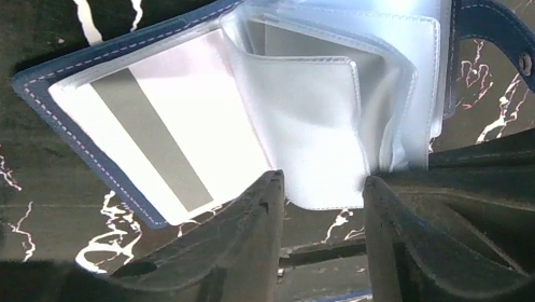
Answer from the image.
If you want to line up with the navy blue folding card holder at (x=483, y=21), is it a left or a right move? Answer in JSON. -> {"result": "right"}
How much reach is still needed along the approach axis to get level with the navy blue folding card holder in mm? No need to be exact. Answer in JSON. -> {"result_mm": 77}
